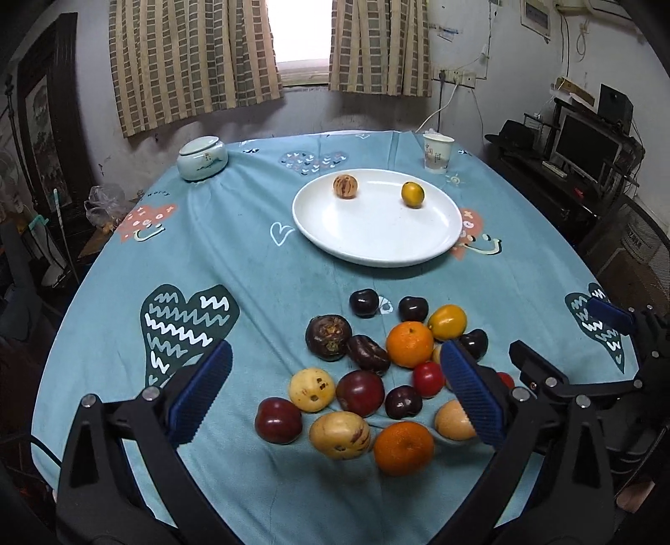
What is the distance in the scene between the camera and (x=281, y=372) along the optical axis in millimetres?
226

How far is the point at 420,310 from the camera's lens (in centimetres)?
25.3

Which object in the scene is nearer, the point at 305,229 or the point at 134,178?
the point at 305,229

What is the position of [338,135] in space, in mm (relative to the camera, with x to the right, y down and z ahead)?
(10, -381, 689)

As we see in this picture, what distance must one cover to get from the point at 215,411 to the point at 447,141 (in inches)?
23.87

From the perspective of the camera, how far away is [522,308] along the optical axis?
0.26 m

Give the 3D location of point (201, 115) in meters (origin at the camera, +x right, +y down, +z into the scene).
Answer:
(-0.648, -0.732, 0.974)

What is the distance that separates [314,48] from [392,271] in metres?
1.15

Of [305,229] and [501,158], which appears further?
[501,158]

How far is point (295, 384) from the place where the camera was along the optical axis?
0.19 metres

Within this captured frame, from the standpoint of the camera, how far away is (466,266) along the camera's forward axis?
318mm

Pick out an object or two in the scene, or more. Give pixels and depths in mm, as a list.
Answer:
- teal cloth (235, 260): 336 mm
- lidded jar (202, 158): 512 mm
- white plate (377, 247): 343 mm
- striped fruit (345, 186): 415 mm
- paper cup (436, 152): 493 mm
- yellow fruit (413, 194): 395 mm

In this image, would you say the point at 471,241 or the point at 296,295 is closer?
the point at 296,295

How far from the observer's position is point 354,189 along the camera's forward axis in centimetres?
42.5

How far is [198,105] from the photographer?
84.9cm

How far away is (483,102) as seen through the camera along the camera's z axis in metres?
1.02

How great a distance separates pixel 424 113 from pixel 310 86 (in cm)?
57.9

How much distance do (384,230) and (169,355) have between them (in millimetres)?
328
